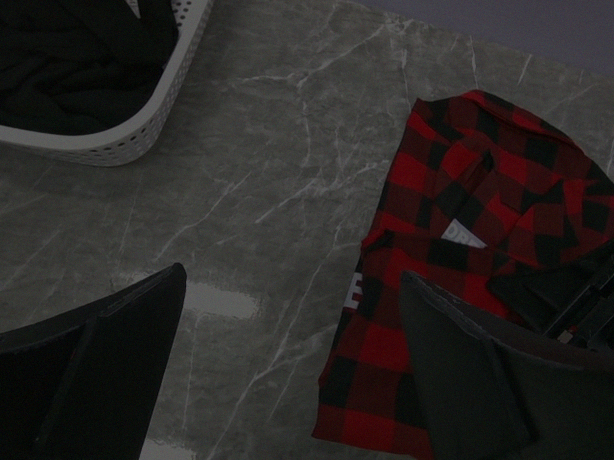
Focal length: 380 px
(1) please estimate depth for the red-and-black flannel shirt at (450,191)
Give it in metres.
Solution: 0.414 meters
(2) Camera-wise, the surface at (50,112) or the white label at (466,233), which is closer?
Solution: the surface at (50,112)
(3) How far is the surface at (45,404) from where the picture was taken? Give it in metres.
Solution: 0.071 meters
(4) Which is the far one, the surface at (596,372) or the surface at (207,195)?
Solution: the surface at (207,195)
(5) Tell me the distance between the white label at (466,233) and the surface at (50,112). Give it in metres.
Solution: 0.416 meters
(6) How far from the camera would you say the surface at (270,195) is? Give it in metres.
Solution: 0.396 meters
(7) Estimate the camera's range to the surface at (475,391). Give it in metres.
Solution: 0.082 meters
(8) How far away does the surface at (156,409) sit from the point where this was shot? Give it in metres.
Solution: 0.320 meters
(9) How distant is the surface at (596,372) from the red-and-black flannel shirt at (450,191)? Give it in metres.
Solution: 0.391 meters
